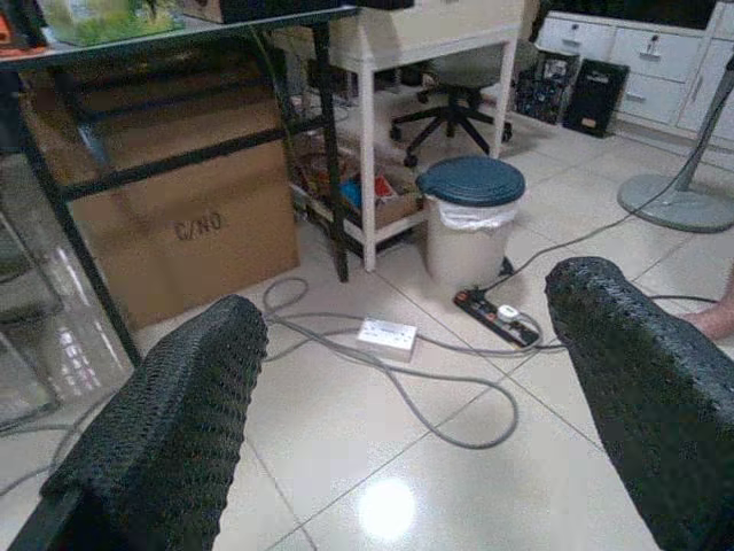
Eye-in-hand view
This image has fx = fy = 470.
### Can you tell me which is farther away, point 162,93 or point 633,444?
point 162,93

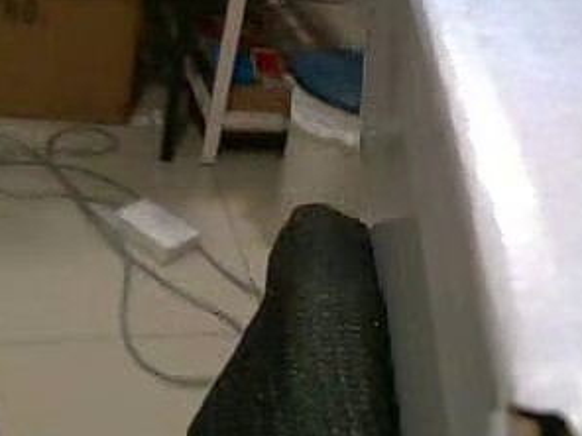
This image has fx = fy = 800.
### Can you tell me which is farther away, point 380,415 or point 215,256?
point 215,256

